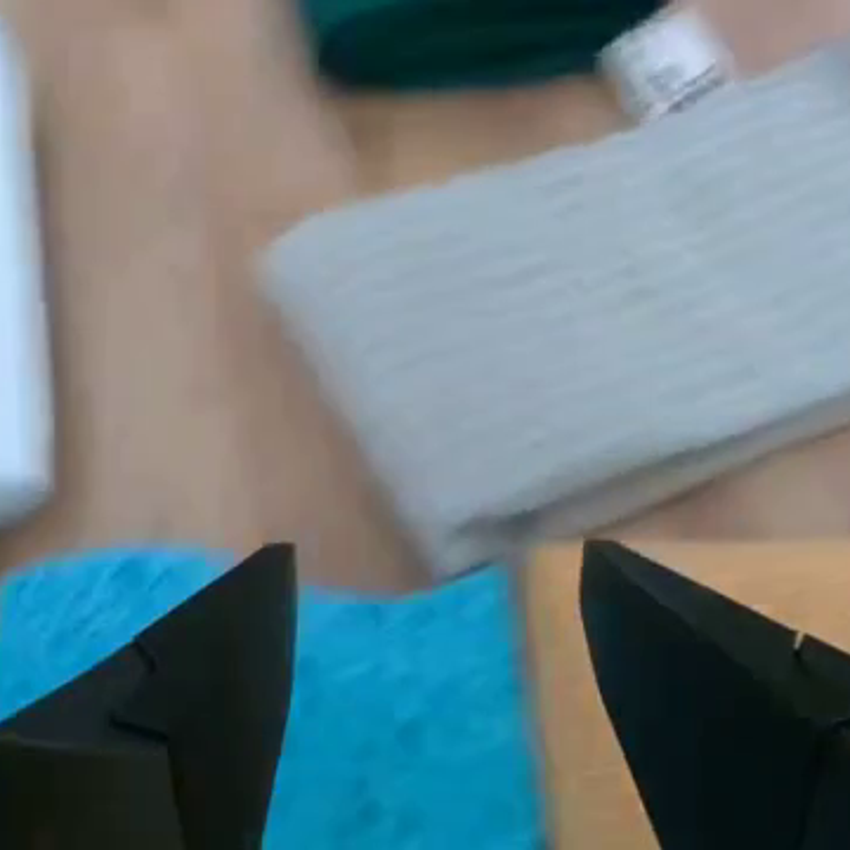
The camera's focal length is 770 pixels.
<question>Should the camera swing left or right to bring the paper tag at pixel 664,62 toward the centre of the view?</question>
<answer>right</answer>
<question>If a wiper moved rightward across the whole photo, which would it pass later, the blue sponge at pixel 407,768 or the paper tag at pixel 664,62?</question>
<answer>the paper tag</answer>
